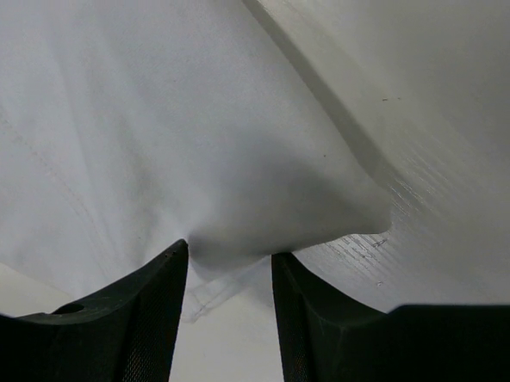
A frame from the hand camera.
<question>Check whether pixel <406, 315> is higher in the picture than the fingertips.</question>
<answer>no</answer>
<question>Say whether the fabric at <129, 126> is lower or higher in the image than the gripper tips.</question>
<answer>higher</answer>
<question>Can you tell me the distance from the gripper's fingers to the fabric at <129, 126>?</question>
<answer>~6.8 cm</answer>
